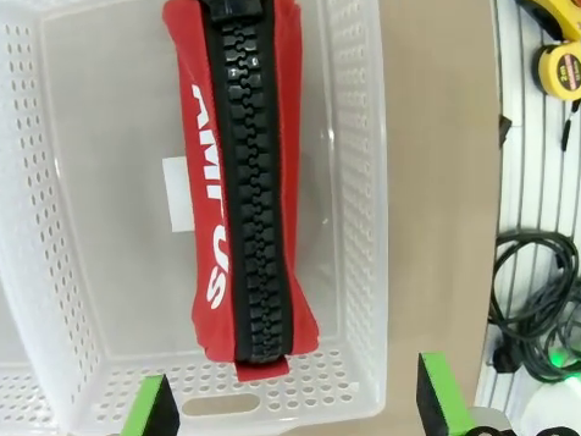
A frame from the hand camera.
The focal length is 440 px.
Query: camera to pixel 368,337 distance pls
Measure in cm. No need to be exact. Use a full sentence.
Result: Pixel 368,337 lies at roughly 27 cm from the camera.
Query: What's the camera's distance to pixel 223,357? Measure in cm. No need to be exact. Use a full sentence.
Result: The camera is separated from pixel 223,357 by 23 cm.
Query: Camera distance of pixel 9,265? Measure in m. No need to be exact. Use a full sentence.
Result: In camera coordinates, pixel 9,265 has a depth of 0.22 m.
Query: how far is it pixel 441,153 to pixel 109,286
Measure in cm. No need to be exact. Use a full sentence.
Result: A string stretched from pixel 441,153 to pixel 109,286 would measure 25 cm.
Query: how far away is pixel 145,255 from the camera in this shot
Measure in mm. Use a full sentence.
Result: Pixel 145,255 sits 295 mm from the camera.
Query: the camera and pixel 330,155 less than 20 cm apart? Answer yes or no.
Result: no
